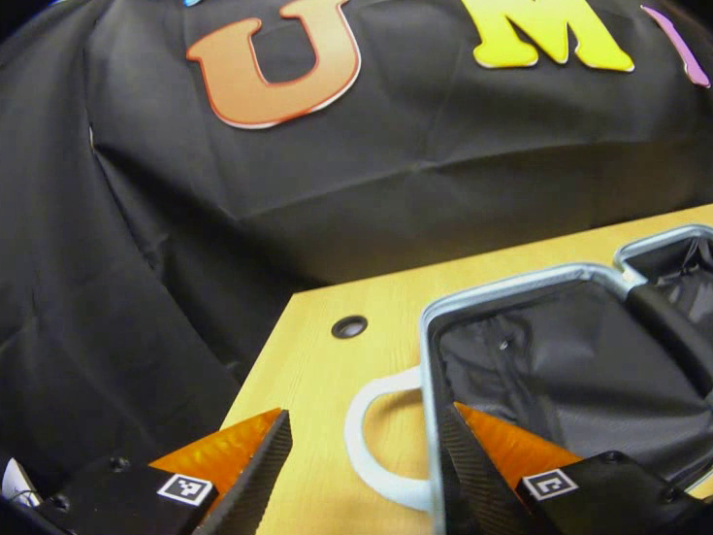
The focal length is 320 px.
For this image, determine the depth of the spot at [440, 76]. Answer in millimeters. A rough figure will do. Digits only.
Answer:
372
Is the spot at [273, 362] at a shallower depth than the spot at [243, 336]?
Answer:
yes
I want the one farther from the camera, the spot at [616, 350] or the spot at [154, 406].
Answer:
spot at [154, 406]
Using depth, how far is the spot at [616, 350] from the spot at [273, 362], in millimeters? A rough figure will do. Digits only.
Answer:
391
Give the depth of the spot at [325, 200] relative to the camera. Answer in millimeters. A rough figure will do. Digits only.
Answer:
487
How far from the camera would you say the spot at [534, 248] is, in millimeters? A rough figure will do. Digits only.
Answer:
459
